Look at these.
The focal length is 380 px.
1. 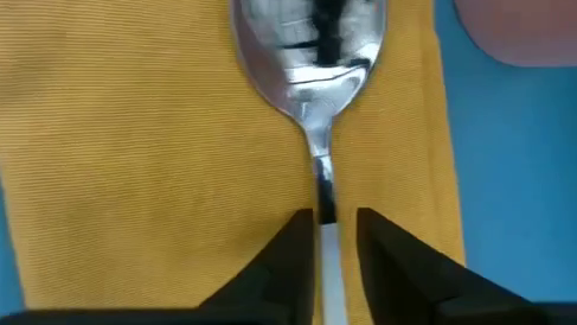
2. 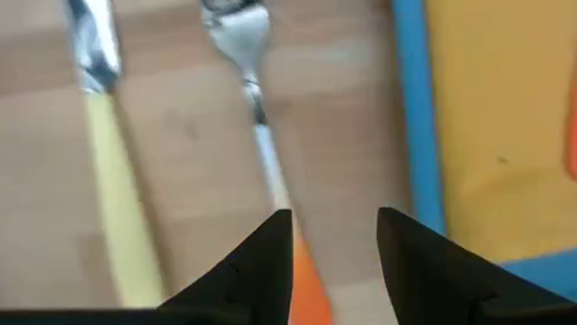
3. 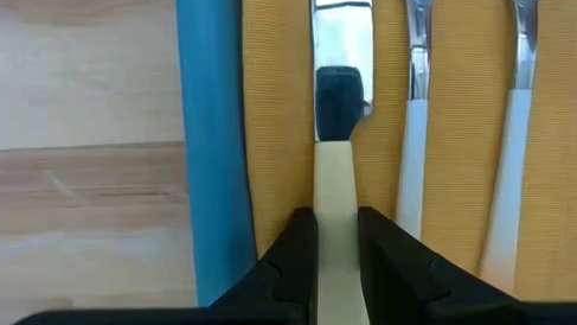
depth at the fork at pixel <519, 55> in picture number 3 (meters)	0.111
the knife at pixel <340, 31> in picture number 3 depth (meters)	0.105
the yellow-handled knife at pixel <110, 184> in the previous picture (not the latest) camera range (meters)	0.176
